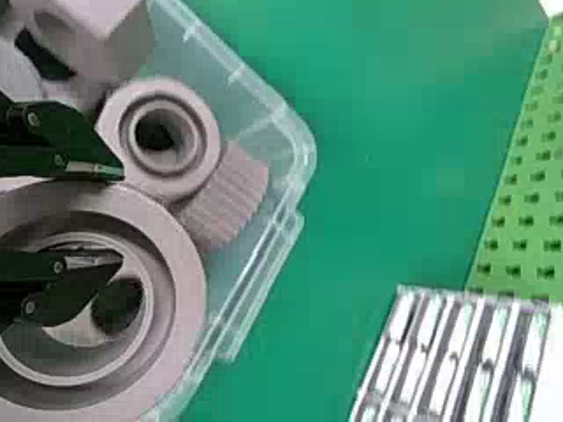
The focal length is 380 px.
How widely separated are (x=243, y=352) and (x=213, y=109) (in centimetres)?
27.9

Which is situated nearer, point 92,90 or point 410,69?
point 92,90

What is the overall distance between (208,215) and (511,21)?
884 mm

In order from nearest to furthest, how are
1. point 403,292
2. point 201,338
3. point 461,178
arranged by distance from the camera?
point 201,338 < point 403,292 < point 461,178

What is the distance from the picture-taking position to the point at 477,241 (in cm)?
71.4

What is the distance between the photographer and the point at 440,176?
2.219 ft

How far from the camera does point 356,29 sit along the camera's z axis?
597 millimetres

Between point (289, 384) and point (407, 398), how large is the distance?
148 millimetres

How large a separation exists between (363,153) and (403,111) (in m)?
0.126

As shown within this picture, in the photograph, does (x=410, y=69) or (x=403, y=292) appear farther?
(x=410, y=69)

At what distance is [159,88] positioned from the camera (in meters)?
0.310

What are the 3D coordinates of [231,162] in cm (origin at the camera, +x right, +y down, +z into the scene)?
(-4.5, -4.3, 34.1)

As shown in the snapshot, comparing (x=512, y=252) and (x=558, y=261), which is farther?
(x=512, y=252)

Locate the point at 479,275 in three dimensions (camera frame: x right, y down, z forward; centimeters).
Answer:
(35.1, 11.4, 67.6)

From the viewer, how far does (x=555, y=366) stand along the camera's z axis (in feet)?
1.283

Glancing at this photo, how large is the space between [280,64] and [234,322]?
0.363 meters

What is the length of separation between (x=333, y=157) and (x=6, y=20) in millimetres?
396

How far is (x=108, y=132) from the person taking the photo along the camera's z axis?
0.936 feet

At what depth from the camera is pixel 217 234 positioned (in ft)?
1.116

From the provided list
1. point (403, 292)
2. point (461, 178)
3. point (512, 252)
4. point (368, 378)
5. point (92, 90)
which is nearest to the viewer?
point (92, 90)

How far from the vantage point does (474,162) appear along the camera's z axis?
733mm

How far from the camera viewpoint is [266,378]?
0.462m

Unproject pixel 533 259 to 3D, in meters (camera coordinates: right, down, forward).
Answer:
(0.412, 0.079, 0.621)
